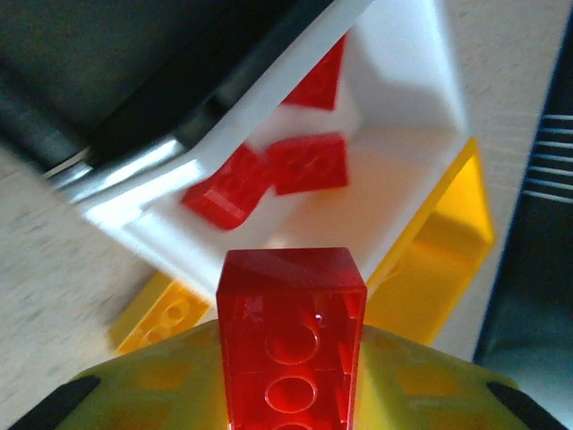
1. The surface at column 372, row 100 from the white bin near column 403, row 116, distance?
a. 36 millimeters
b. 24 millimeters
b.
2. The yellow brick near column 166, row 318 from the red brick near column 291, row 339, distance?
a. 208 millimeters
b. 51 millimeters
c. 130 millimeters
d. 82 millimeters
c.
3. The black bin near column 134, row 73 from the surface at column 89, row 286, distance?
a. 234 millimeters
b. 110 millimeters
b.
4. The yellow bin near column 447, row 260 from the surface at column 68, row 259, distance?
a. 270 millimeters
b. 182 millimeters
a.
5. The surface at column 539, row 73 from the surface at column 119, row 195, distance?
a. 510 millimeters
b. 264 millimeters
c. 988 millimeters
a.
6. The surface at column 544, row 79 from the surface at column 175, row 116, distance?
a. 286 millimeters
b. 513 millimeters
b.
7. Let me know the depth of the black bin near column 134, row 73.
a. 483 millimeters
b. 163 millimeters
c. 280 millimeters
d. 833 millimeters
b.
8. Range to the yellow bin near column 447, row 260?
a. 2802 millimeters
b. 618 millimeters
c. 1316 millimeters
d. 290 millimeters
d.
